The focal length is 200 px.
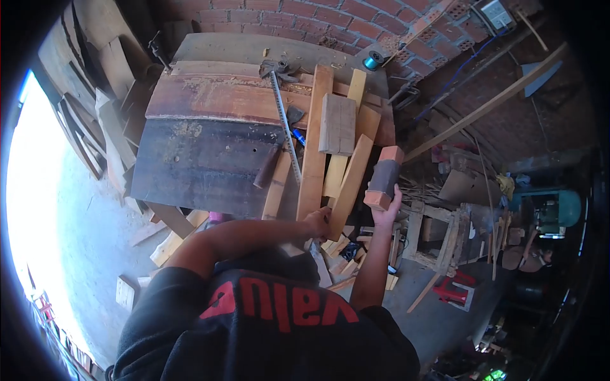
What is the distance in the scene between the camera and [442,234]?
4.183ft

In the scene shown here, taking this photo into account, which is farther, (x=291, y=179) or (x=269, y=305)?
(x=291, y=179)

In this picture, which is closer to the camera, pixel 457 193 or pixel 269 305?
pixel 269 305

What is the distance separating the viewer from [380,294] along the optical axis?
41.0 cm

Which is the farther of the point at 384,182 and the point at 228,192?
the point at 228,192

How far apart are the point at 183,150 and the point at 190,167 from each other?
61mm

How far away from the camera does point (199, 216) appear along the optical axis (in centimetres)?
115.8

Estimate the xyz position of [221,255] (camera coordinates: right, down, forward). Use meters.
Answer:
(-0.138, 0.106, 0.288)

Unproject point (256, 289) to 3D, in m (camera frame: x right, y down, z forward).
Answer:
(-0.057, 0.116, 0.205)

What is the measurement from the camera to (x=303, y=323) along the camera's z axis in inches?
8.23

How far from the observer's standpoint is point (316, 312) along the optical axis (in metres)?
0.231

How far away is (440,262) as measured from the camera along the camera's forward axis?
41.95 inches

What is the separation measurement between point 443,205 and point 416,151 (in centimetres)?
51.7

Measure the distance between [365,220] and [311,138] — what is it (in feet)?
1.004

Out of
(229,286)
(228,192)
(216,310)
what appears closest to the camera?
(216,310)

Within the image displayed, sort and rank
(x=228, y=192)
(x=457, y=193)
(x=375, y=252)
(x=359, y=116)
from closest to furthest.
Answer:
(x=375, y=252) → (x=228, y=192) → (x=359, y=116) → (x=457, y=193)

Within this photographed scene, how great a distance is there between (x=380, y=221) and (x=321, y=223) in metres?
0.166

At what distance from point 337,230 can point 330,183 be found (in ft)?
0.467

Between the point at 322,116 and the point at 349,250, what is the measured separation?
3.499 ft

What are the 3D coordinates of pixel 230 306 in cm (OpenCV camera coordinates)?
(-7.4, 11.4, 16.0)

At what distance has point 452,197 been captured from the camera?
1.240 meters

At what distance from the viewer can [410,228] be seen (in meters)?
1.468

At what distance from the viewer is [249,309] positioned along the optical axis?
0.569 feet
